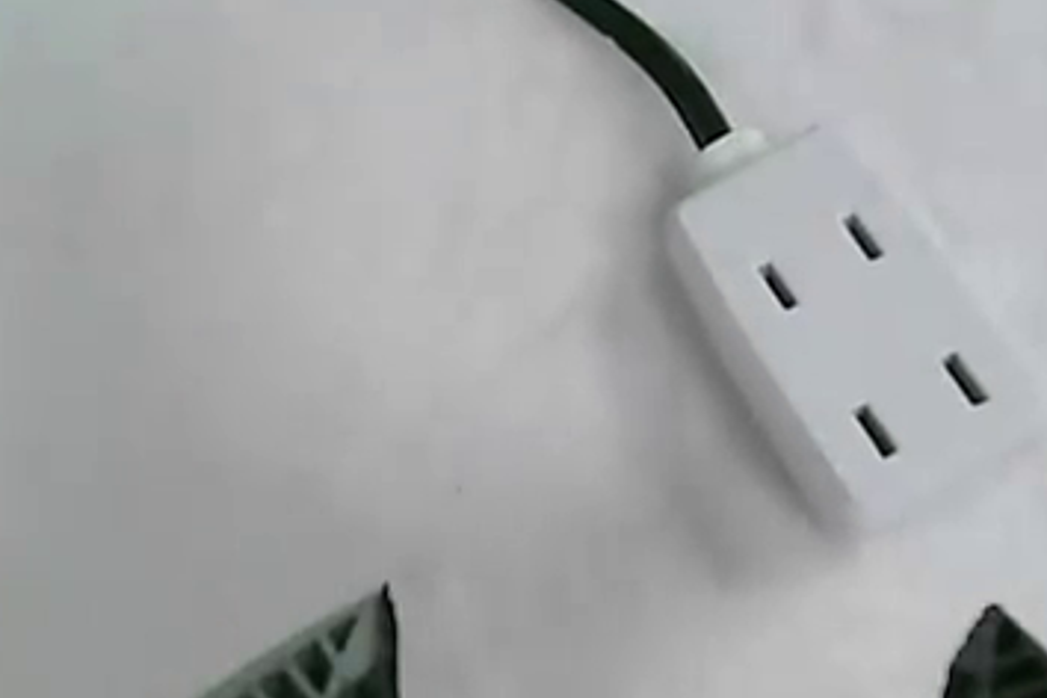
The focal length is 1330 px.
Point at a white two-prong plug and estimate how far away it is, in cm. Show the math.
Location: (885, 391)
Opposite edges: (733, 380), (941, 253)
Size in pixels = √((941 − 733)² + (380 − 253)²) = 244 px
Actual size ≈ 3.0 cm
Distance = focal length × actual size / size in pixels = 1330 × 3.0 / 244 = 16.4 cm
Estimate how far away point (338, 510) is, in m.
0.190
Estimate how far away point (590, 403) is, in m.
0.187
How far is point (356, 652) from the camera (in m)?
0.114
